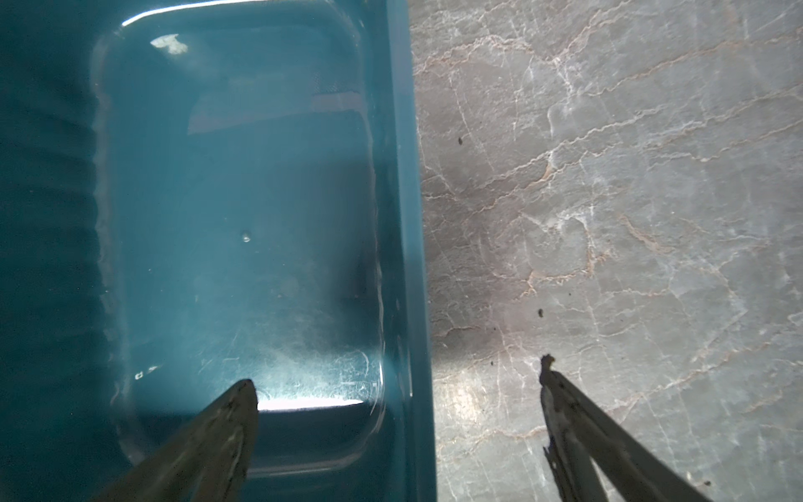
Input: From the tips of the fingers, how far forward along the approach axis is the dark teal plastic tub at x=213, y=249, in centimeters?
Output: 6.4
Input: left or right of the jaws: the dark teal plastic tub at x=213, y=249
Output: left
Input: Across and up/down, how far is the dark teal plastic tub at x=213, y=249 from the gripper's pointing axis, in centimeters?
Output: left: 9.4, then up: 2.2
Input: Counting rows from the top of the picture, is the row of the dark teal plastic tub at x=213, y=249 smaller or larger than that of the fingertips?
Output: smaller
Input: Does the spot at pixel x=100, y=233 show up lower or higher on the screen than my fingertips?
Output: higher
